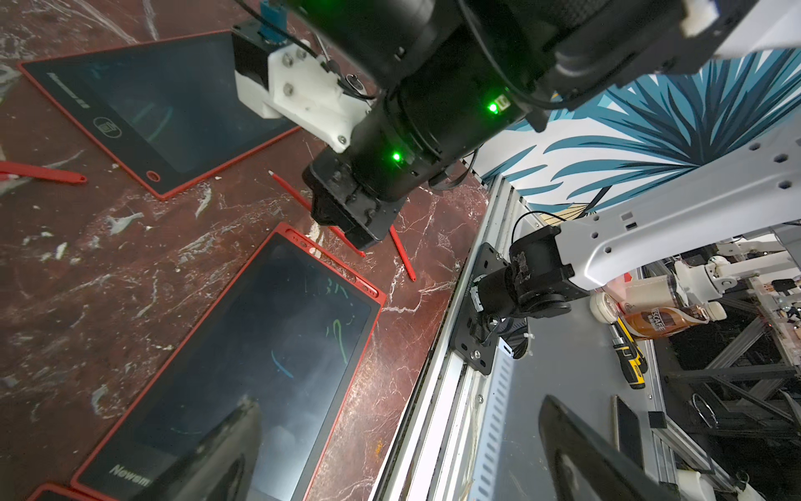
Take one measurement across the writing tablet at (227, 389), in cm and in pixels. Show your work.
Actual size ≈ 14.5 cm
Opposite edges: (177, 348), (318, 463)
Size in pixels = √((318 − 177)² + (463 − 348)²) = 182 px
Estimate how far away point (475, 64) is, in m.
0.12
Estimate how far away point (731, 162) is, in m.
0.22
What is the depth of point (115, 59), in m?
0.27
